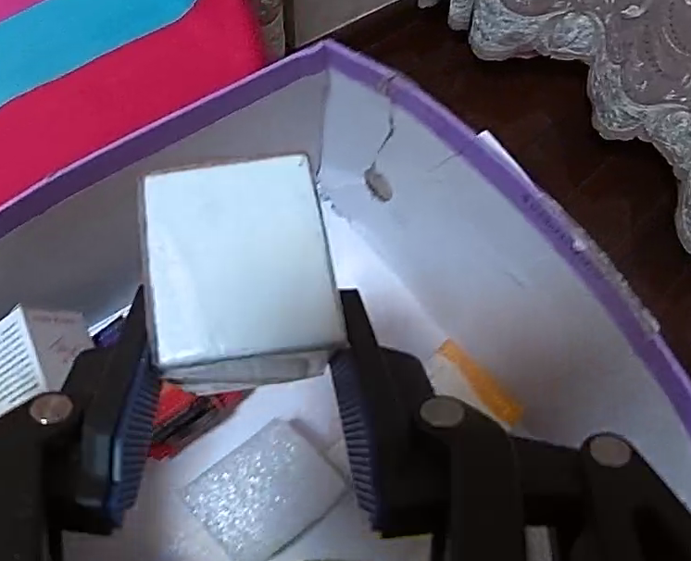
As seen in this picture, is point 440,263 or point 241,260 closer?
point 241,260

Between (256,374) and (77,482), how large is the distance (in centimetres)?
5.0

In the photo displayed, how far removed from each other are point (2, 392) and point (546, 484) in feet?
0.731

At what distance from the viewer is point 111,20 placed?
240mm

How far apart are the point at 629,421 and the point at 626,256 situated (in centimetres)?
78.8

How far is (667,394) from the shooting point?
0.604 ft

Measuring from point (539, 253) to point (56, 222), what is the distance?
19.2 centimetres

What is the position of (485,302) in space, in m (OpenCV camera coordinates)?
(0.065, 0.012, 0.261)

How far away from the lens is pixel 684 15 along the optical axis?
65.4 cm

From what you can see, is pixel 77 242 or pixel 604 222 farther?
pixel 604 222

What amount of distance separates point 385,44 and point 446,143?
93.2cm

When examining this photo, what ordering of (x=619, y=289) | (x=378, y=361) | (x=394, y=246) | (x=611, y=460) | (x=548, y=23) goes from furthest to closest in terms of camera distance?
(x=548, y=23) > (x=394, y=246) > (x=619, y=289) > (x=378, y=361) > (x=611, y=460)

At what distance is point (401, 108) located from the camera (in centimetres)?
22.7

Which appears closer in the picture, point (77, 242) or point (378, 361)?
point (378, 361)

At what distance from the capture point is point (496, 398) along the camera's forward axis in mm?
267

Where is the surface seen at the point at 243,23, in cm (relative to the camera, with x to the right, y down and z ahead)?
(-4.5, -11.6, 23.6)

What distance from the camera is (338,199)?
31.9cm

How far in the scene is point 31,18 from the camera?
242 mm

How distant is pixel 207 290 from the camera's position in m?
0.107

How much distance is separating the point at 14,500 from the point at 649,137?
1.026 m

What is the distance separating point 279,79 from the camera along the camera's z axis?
22.4cm

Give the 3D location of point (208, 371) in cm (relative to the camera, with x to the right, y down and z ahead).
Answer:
(-2.6, 1.8, 10.9)

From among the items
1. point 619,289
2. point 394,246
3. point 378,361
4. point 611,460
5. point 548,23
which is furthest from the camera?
point 548,23
